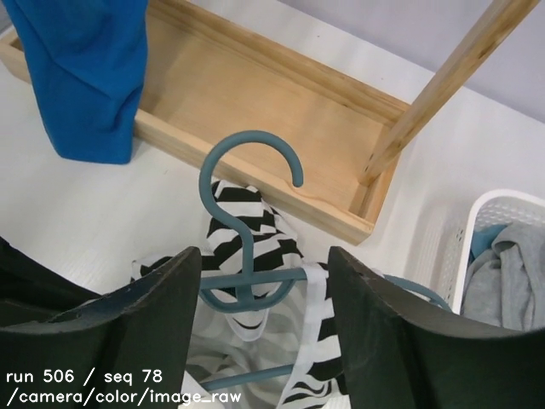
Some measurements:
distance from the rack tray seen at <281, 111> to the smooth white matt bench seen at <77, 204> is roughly 12.8 in
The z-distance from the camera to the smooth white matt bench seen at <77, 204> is 17.1 in.
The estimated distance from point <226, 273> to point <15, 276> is 9.6 in.
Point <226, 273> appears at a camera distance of 15.3 in.
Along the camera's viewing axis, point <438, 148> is 22.0 in out.
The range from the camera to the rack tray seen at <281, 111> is 21.1 in.
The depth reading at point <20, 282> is 6.4 in.
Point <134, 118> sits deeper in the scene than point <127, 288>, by 13.5 in.
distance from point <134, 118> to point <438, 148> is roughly 18.8 in
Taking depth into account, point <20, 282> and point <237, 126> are 15.4 in apart.
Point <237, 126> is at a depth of 20.2 in.
